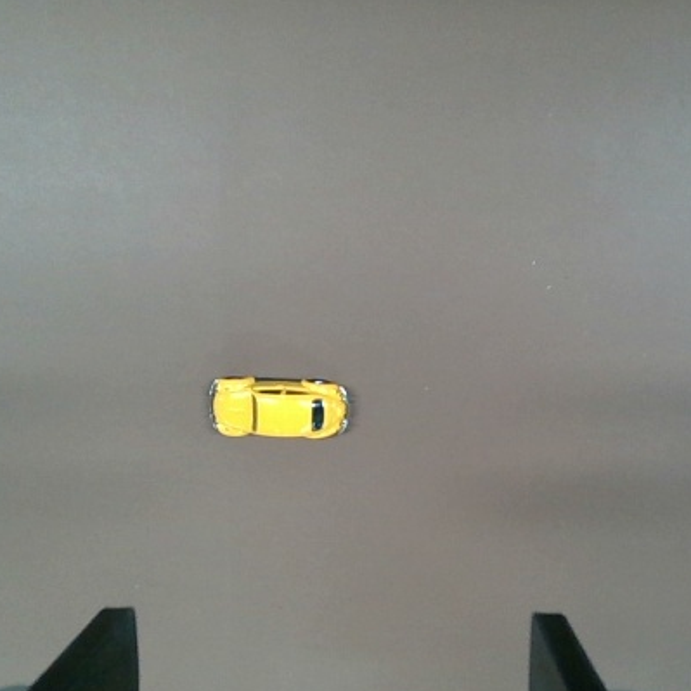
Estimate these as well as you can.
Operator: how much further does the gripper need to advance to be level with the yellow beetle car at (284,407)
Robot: 358 millimetres
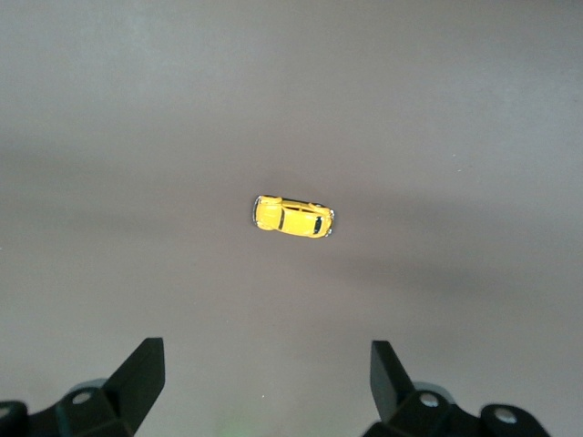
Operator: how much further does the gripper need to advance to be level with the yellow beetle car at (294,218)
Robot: 311 millimetres
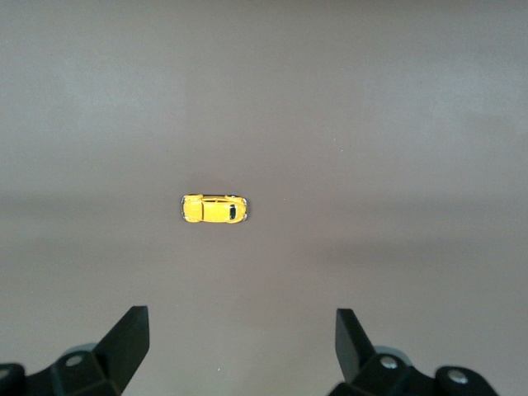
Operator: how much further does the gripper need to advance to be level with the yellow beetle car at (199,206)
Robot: 368 millimetres
